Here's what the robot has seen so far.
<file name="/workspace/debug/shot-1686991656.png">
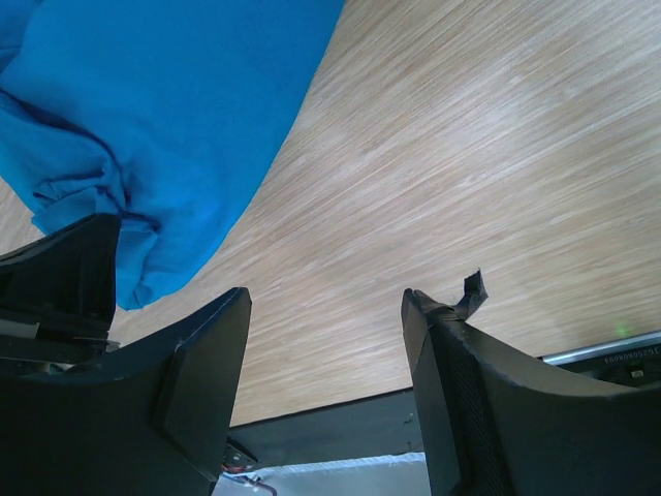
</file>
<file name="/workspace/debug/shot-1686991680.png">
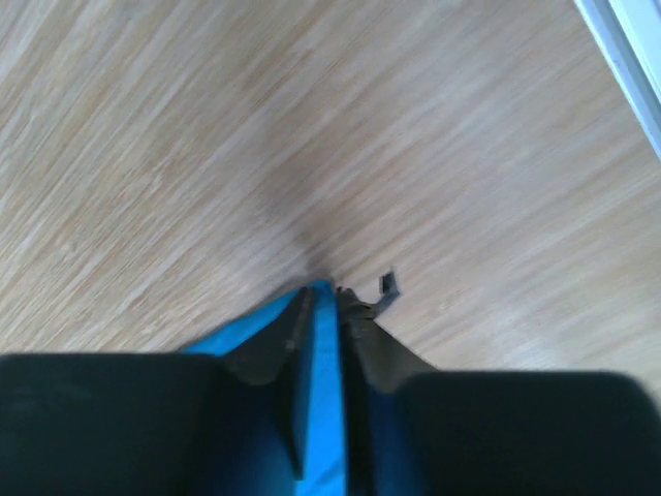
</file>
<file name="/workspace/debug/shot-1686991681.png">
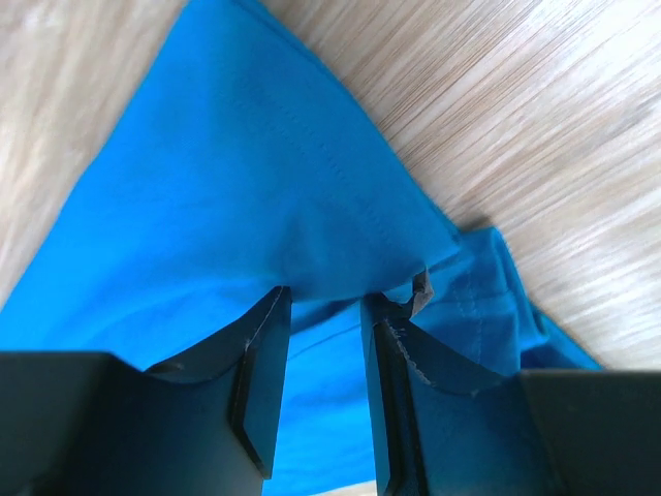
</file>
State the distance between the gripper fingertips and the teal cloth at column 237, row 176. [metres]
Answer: 0.053
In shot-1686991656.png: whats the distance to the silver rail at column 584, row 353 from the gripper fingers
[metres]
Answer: 0.259
